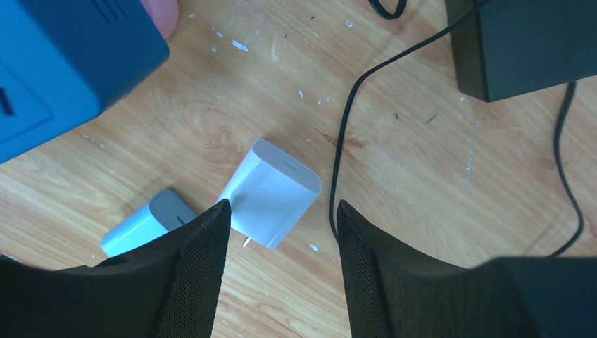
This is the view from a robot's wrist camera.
Q: Need depth of the point at <195, 16> from the camera. Use cm. Roughly is fine. Leave out the unit.
A: 15
Q: In three-dimensional space, how far apart are the point at <195, 16> and the point at <564, 58>? Use cm. Roughly is fine. Leave out the unit.
A: 16
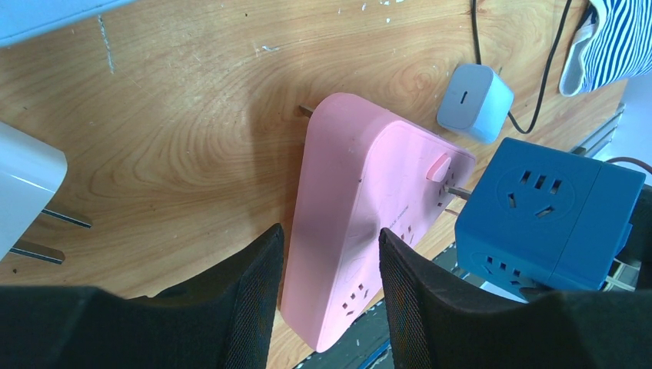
Q: Need depth of the point at <105, 224> from the camera. Use cm. Roughly is fine. Leave out the unit.
A: 12
Q: In three-dimensional space, how far apart are the point at <276, 137> and the point at <105, 224>? Use cm. Roughly is fine. Leave out the unit.
A: 7
